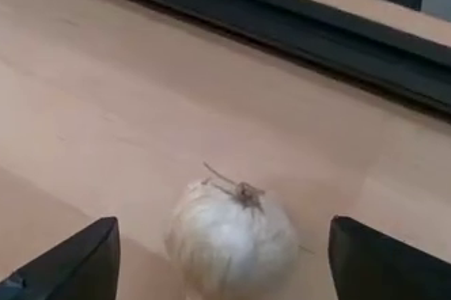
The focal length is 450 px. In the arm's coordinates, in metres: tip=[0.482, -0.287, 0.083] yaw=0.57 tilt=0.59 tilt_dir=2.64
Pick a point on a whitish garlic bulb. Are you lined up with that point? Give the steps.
Whitish garlic bulb: at (230, 249)
Going straight down, the gripper lands at: (253, 237)
Error right in the picture ≈ -0.007 m
Error up in the picture ≈ -0.004 m
Picture right, in the arm's axes = (cos(yaw), sin(yaw)) = (cos(0.57), sin(0.57)) = (0.842, 0.540)
Picture up, in the arm's axes = (-sin(yaw), cos(yaw)) = (-0.540, 0.842)
Move = error right * picture right + error up * picture up = -0.007 * (0.842, 0.540) + (-0.004) * (-0.540, 0.842) = (-0.004, -0.007) m
Target = tip + move = (0.482, -0.287) + (-0.004, -0.007) = (0.478, -0.294) m
Length of the move = sqrt((-0.004)^2 + (-0.007)^2) = 0.008 m
Lined up (within 0.02 m)? 0.008 < 0.02, so yes
